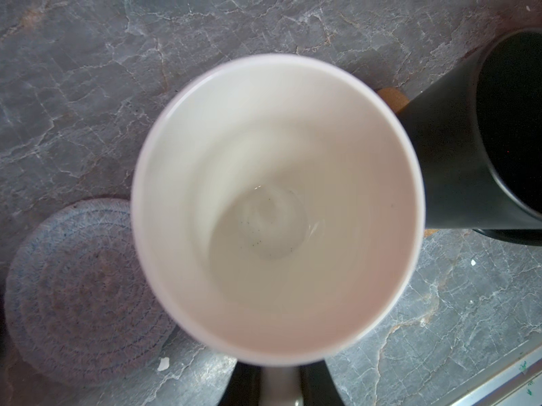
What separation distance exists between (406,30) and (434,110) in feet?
0.530

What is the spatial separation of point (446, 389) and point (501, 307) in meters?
0.082

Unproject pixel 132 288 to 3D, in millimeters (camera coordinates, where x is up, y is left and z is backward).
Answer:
(-52, 90, -154)

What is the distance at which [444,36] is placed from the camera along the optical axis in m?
0.213

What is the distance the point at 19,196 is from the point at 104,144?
0.059 meters

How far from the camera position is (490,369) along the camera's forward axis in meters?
0.185

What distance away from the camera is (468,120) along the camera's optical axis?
8.4 centimetres

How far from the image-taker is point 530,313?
0.195m

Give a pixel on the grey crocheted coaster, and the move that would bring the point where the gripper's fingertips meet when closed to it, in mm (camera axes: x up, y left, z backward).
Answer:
[79, 295], offset (-5, 124, -56)

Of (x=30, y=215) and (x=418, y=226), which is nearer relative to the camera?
(x=418, y=226)

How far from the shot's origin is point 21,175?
158 millimetres

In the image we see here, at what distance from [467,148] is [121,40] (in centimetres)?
22.9

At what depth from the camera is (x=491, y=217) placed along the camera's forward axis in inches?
3.68

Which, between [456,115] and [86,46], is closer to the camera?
[456,115]

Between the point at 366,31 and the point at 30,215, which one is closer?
the point at 30,215

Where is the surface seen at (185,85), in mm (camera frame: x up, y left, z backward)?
(84, 65, -177)

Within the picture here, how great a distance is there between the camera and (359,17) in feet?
0.665

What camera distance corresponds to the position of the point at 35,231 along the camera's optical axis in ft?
0.494
